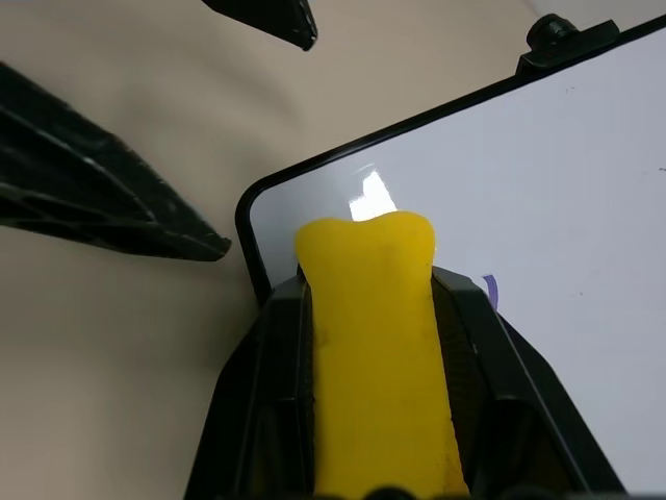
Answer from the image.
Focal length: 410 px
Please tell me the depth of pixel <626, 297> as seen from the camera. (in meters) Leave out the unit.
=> 0.104
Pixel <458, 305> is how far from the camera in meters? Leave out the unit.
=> 0.079
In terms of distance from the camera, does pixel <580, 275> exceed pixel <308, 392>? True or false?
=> true
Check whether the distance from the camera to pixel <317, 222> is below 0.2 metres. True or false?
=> true
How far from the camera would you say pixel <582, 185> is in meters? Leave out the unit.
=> 0.117
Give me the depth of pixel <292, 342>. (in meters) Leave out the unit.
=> 0.074
